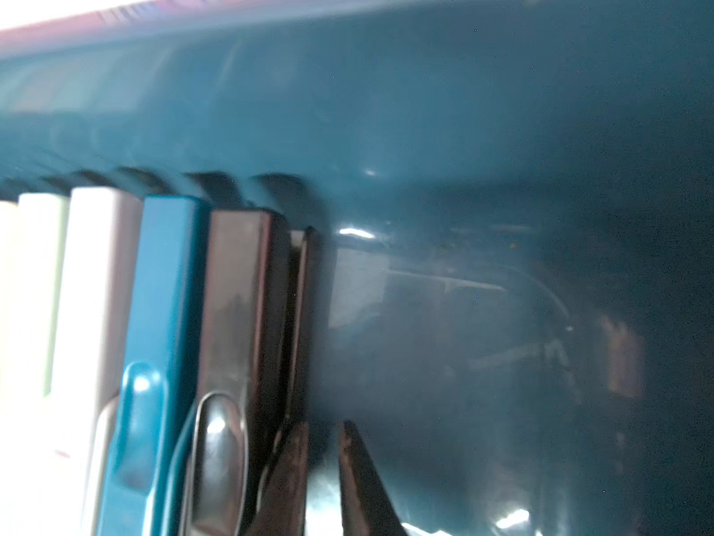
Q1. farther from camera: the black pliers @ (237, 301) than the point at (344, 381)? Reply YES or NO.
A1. NO

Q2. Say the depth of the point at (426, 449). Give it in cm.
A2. Approximately 10.4 cm.

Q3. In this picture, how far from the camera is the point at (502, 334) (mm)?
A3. Roughly 102 mm.

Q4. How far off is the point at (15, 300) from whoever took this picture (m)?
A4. The point at (15, 300) sits about 0.097 m away.

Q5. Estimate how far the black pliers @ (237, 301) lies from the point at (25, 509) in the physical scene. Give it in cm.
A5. It's about 10.7 cm.

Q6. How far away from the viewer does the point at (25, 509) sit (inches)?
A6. That's 3.6 in.

